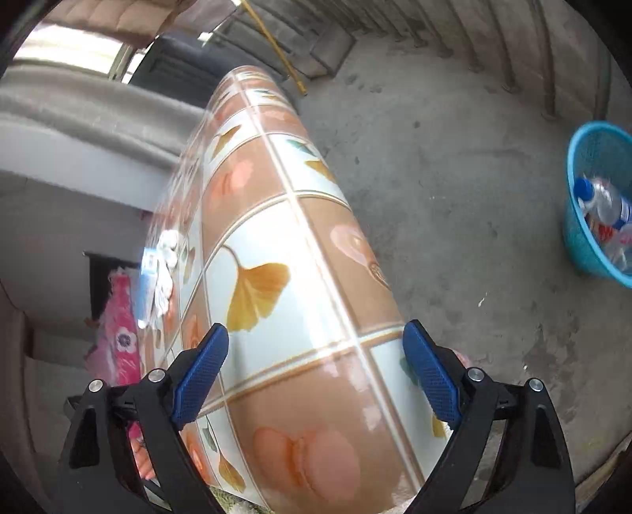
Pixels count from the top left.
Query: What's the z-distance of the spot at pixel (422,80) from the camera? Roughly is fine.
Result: 60 centimeters
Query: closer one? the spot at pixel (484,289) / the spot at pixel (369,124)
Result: the spot at pixel (484,289)
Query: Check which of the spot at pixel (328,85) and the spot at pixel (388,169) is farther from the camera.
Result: the spot at pixel (328,85)
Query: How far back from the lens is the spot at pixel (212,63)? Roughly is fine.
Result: 69 centimeters
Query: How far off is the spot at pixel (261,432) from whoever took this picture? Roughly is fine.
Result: 10 centimeters
